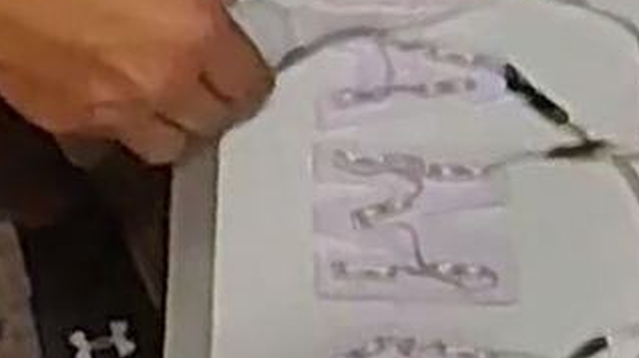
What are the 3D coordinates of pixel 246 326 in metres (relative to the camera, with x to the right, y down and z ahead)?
(-0.029, 0.059, 0.606)

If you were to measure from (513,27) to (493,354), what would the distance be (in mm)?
149

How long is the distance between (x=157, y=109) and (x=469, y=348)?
162 mm

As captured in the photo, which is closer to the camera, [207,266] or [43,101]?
[43,101]

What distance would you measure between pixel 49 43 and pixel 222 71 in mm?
73

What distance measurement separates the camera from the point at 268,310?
610 millimetres

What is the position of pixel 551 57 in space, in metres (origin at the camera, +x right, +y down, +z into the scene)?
(0.101, -0.053, 0.657)

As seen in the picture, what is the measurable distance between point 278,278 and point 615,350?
0.449 ft

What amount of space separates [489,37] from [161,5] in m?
0.198

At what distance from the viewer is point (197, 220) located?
2.047 ft

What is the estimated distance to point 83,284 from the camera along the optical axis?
134.6 centimetres

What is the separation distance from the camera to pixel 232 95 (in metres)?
0.570

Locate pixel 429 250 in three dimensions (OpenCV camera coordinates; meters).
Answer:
(0.045, 0.029, 0.622)

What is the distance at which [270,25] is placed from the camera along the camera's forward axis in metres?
0.608

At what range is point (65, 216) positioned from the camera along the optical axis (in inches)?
53.22

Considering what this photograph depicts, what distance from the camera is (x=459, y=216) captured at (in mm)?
628

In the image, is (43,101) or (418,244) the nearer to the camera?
(43,101)

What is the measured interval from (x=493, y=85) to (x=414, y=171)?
0.177ft

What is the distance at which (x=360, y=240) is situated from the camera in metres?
0.622

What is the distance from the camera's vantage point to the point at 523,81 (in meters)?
0.653

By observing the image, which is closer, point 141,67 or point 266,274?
point 141,67
